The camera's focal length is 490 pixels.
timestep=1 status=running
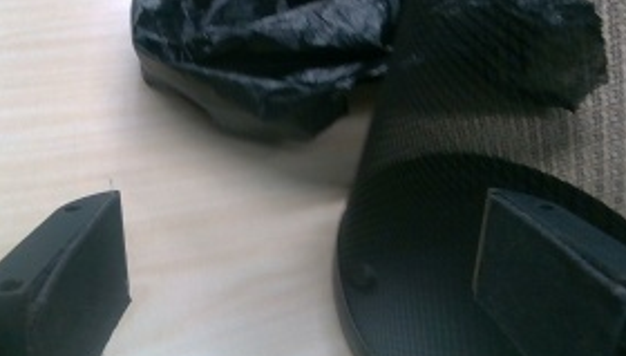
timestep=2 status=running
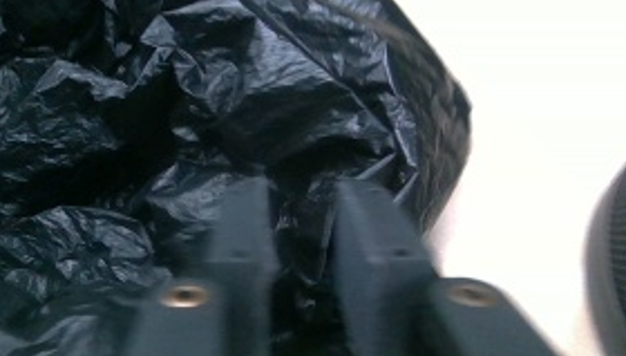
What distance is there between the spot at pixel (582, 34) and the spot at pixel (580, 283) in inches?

6.1 inches

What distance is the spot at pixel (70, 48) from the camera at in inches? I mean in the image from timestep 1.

13.5 inches

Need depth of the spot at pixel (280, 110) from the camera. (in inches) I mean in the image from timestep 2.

5.8 inches

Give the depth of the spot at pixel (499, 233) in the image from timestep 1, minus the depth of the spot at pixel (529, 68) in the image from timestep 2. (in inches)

-6.6 inches

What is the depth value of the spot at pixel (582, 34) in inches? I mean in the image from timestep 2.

11.1 inches

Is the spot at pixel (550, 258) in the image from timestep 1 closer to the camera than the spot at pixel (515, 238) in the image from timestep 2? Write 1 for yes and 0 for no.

1

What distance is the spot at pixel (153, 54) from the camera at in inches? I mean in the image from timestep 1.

10.6 inches

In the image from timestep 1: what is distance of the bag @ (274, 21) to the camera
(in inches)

10.2 inches

